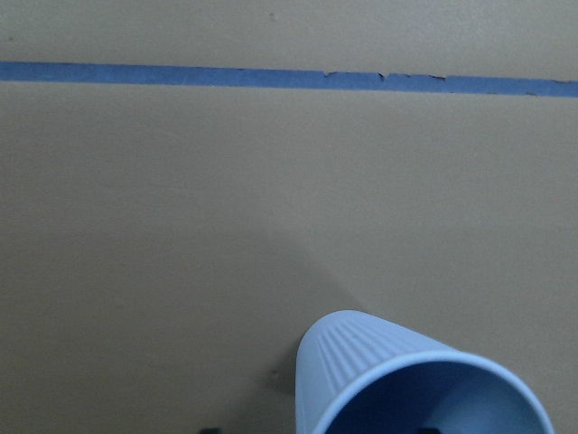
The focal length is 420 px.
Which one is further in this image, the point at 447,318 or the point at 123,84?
the point at 447,318

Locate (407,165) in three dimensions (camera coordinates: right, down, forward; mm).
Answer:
(66, -30, 235)

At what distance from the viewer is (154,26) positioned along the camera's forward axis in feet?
0.71

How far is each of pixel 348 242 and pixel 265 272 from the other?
48 millimetres

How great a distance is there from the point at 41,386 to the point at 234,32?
210mm

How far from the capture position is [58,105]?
0.21m

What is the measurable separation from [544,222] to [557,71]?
88 millimetres

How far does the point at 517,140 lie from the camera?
0.24 m

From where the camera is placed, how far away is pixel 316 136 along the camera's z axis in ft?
0.75

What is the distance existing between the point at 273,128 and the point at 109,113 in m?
0.08

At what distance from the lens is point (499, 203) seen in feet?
0.79

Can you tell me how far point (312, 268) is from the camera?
229 millimetres

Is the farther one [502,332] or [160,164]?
[502,332]

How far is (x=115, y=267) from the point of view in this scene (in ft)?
0.71

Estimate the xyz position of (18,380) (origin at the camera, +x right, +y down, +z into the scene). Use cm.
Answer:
(-13.8, 8.2, 21.4)

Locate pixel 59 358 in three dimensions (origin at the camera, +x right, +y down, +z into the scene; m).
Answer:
(-0.118, 0.072, 0.216)

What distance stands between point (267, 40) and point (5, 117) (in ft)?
0.46

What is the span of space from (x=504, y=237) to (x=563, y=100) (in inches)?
3.44

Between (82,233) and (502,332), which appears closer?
(82,233)

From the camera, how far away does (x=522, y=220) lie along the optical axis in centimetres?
24.3

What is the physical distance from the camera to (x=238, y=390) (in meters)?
0.23
